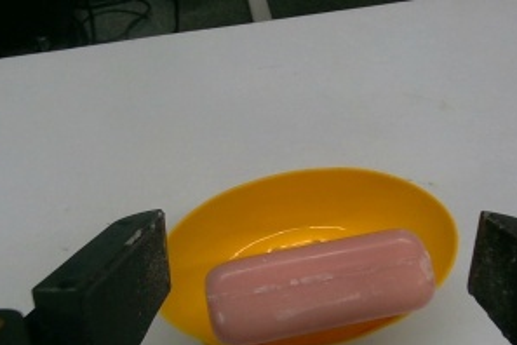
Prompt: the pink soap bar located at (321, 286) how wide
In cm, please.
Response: 2.8 cm

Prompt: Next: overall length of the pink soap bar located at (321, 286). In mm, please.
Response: 74 mm

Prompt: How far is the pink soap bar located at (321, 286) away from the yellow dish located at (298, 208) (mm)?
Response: 63 mm

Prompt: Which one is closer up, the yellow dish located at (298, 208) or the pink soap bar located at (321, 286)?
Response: the pink soap bar

